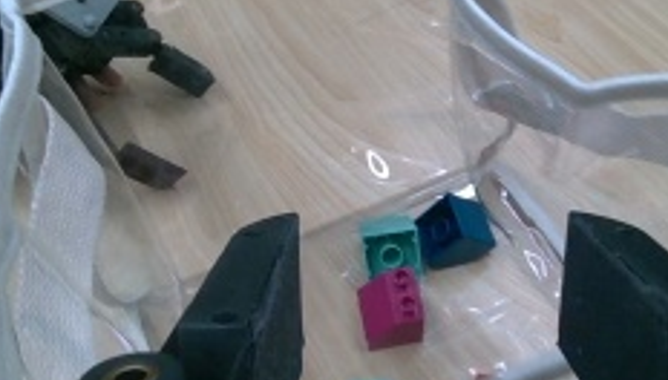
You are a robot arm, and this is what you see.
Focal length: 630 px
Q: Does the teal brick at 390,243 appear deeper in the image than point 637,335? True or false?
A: True.
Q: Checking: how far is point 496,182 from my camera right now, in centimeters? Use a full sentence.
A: The estimated depth of point 496,182 from the camera is 39.0 centimeters.
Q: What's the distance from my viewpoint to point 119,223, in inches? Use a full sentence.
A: Point 119,223 appears at a camera distance of 15.6 inches.
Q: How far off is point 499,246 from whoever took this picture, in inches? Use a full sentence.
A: The distance between the lens and point 499,246 is 14.4 inches.
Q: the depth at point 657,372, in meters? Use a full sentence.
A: Seen from the camera, point 657,372 lies at a depth of 0.071 meters.
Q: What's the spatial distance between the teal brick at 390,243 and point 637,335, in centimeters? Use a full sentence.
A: The teal brick at 390,243 and point 637,335 are 27.1 centimeters apart.
